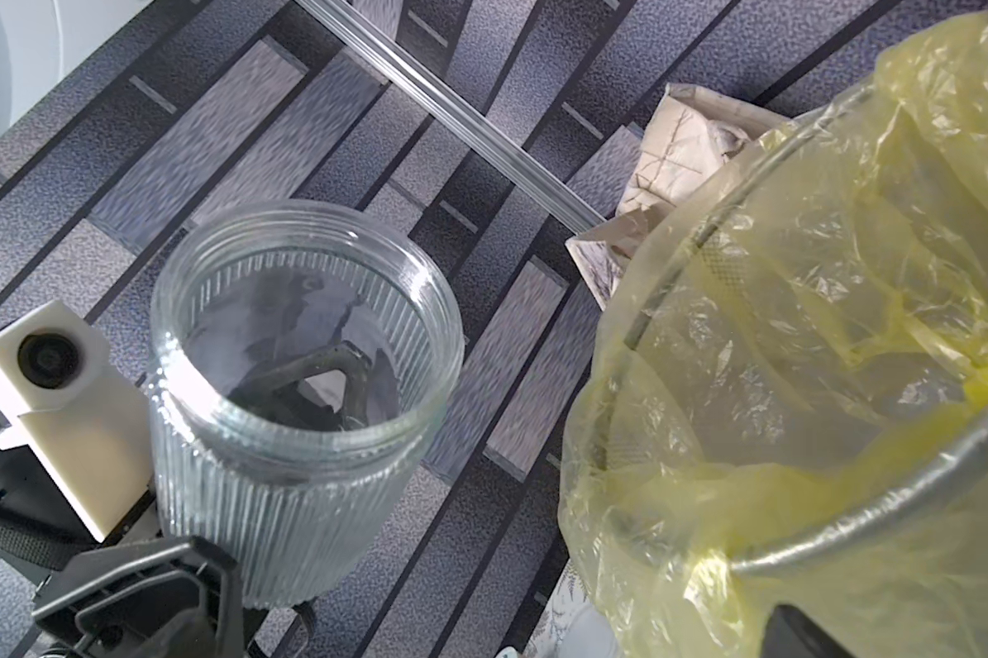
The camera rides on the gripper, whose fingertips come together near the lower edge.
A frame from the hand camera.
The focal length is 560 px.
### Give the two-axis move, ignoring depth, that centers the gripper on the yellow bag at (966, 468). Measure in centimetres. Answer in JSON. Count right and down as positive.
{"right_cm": 11.0, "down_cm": -0.3}

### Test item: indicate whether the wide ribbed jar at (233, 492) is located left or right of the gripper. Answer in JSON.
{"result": "left"}

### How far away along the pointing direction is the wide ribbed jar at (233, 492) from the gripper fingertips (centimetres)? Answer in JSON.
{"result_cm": 6.1}

